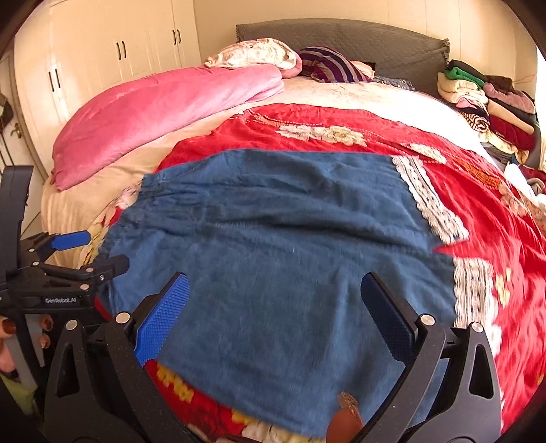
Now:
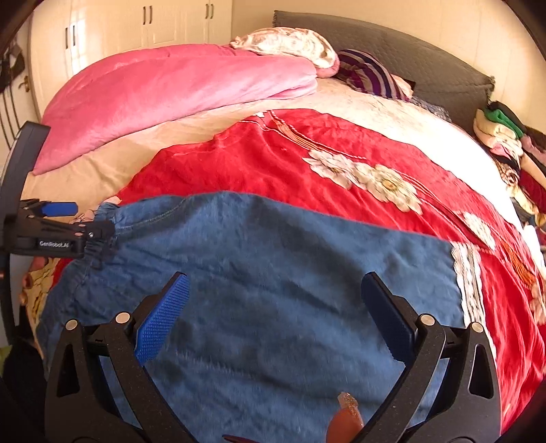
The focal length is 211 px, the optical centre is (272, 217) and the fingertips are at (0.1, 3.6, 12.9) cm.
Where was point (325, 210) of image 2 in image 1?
[290, 150]
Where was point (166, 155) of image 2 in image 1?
[183, 143]
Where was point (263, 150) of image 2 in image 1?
[247, 131]
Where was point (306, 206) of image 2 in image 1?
[278, 149]
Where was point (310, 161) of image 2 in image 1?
[279, 131]
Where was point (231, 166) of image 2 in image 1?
[228, 140]
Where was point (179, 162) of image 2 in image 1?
[194, 144]
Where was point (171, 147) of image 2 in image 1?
[185, 139]
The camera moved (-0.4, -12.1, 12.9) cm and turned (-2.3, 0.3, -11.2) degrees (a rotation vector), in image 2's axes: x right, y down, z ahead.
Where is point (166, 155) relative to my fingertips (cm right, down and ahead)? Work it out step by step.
In image 1: (183, 143)
Lens distortion: too large to triangulate
Estimated depth: about 26.7 cm
Right of the camera: about -15.3 cm
Down from the camera: about -9.0 cm
From the fingertips = (right, down, depth) - fingertips = (-15.3, -9.0, 26.7) - (0.1, 3.6, 12.9) = (-15.4, -12.6, 13.8) cm
Is that point where the fingertips would close? no
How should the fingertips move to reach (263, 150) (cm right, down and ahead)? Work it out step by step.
In image 1: (247, 131)
Lens distortion: too large to triangulate
Estimated depth: about 31.7 cm
Right of the camera: about -1.4 cm
Down from the camera: about -10.5 cm
From the fingertips = (right, down, depth) - fingertips = (-1.4, -10.5, 31.7) - (0.1, 3.6, 12.9) = (-1.5, -14.1, 18.8) cm
Is that point where the fingertips would close? no
